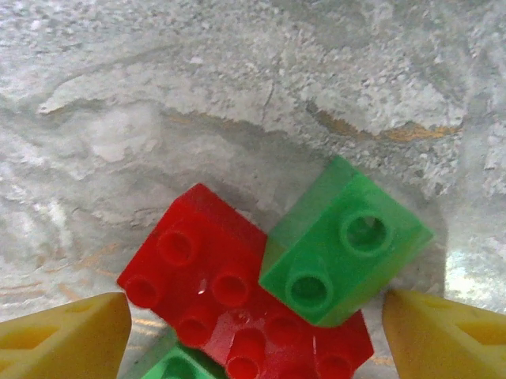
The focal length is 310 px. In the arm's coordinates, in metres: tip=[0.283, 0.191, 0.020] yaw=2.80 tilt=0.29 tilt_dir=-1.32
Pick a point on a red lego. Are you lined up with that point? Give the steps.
Red lego: pixel (221, 296)
Where the gripper would land: (257, 306)
Offset right in the image ~ -0.005 m
Offset up in the image ~ 0.014 m
Image right, in the arm's axes = (cos(yaw), sin(yaw)) = (cos(2.80), sin(2.80)) = (-0.942, 0.335)
Image up, in the arm's axes = (-sin(yaw), cos(yaw)) = (-0.335, -0.942)
Move = offset right * image right + offset up * image up = -0.005 * (-0.942, 0.335) + 0.014 * (-0.335, -0.942) = (0.000, -0.015) m
New position = tip + move = (0.283, 0.191) + (0.000, -0.015) = (0.283, 0.176) m
Distance to move = sqrt(0.000**2 + (-0.015)**2) = 0.015 m
Lined up (within 0.02 m)? 0.015 < 0.02, so yes
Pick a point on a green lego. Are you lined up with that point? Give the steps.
Green lego: pixel (344, 253)
Where the gripper would land: (257, 306)
Offset right in the image ~ 0.022 m
Offset up in the image ~ 0.028 m
Image right, in the arm's axes = (cos(yaw), sin(yaw)) = (cos(2.80), sin(2.80)) = (-0.942, 0.335)
Image up, in the arm's axes = (-sin(yaw), cos(yaw)) = (-0.335, -0.942)
Move = offset right * image right + offset up * image up = 0.022 * (-0.942, 0.335) + 0.028 * (-0.335, -0.942) = (-0.030, -0.019) m
New position = tip + move = (0.283, 0.191) + (-0.030, -0.019) = (0.253, 0.172) m
Distance to move = sqrt((-0.030)**2 + (-0.019)**2) = 0.036 m
Lined up (within 0.02 m)? 0.036 >= 0.02, so no
